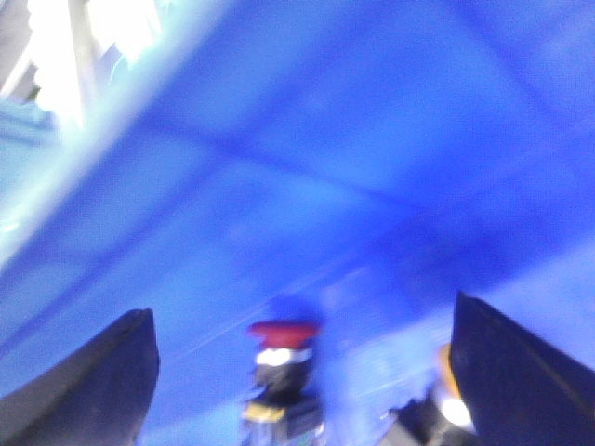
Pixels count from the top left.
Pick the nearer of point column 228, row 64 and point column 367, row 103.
Point column 228, row 64.
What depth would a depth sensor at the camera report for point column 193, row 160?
About 14 centimetres.
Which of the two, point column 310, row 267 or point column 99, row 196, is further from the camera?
Point column 310, row 267.
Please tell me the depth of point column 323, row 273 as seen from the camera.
About 26 centimetres.
